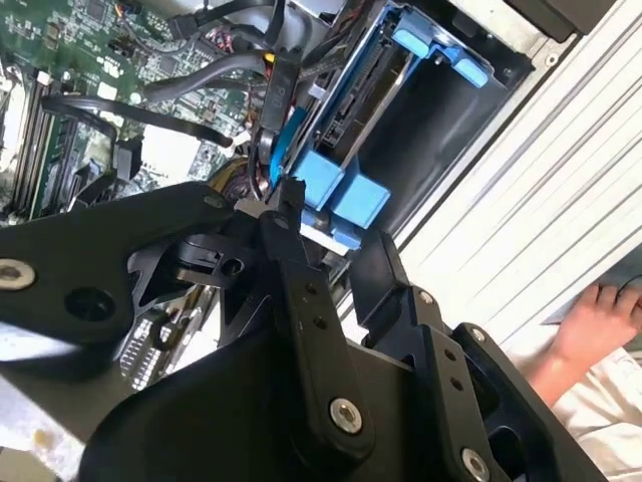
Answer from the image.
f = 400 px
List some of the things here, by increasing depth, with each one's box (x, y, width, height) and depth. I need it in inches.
blue plastic drive bracket: [392, 9, 98, 79]; 6.7 in
blue plastic drive bracket: [293, 150, 52, 61]; 8.1 in
black cable: [41, 96, 76, 48]; 8.1 in
black cable: [42, 95, 191, 53]; 8.4 in
blue plastic drive bracket: [328, 159, 62, 70]; 8.5 in
black cable: [264, 0, 22, 47]; 9.0 in
black cable: [302, 27, 48, 41]; 9.1 in
black cable: [247, 142, 16, 59]; 10.7 in
black cable: [228, 24, 45, 26]; 11.4 in
green circuit board: [0, 0, 248, 194]; 11.8 in
black cable: [118, 13, 83, 44]; 11.9 in
black cable: [294, 9, 20, 43]; 11.9 in

